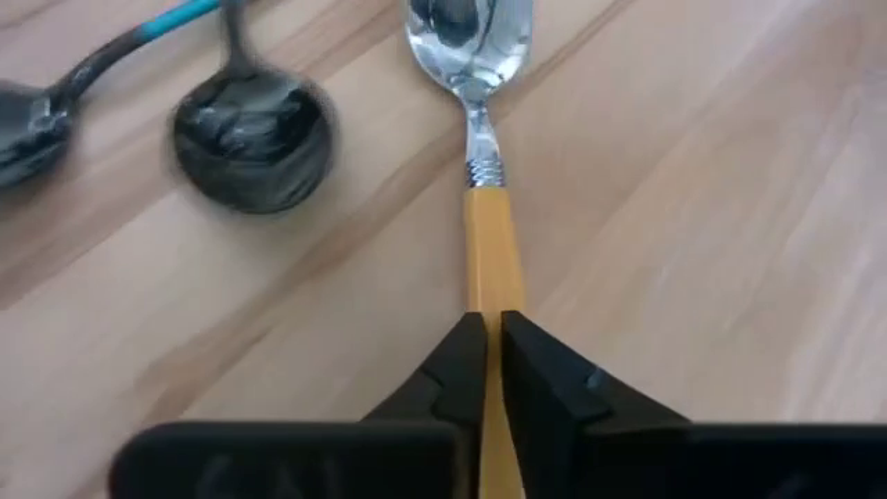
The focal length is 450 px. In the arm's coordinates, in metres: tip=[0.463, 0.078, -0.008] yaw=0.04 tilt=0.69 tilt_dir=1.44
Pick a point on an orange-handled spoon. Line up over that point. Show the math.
Orange-handled spoon: pixel (484, 208)
Where the gripper would land: (488, 327)
Error right in the image ~ -0.004 m
Error up in the image ~ 0.025 m
Image right, in the arm's axes = (cos(yaw), sin(yaw)) = (cos(0.04), sin(0.04)) = (0.999, 0.040)
Image up, in the arm's axes = (-sin(yaw), cos(yaw)) = (-0.040, 0.999)
Move = error right * image right + error up * image up = -0.004 * (0.999, 0.040) + 0.025 * (-0.040, 0.999) = (-0.005, 0.025) m
Target = tip + move = (0.463, 0.078) + (-0.005, 0.025) = (0.458, 0.103) m
Length of the move = sqrt((-0.005)**2 + 0.025**2) = 0.025 m
Lined up to begin with (within 0.02 m)? 0.025 >= 0.02, so no
